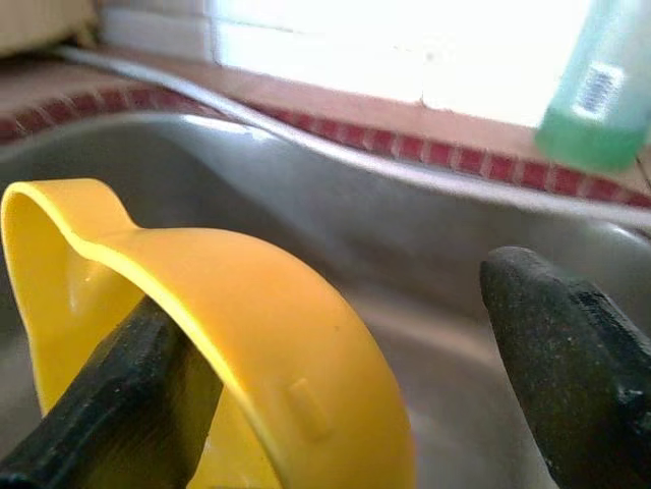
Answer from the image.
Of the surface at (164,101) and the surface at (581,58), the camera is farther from the surface at (164,101).
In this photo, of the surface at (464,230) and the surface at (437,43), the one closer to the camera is the surface at (464,230).
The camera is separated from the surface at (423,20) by eleven inches.
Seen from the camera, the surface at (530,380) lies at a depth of three inches.
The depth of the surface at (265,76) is fourteen inches.
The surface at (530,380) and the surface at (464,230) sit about seven inches from each other.
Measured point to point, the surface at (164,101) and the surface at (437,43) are eight inches apart.
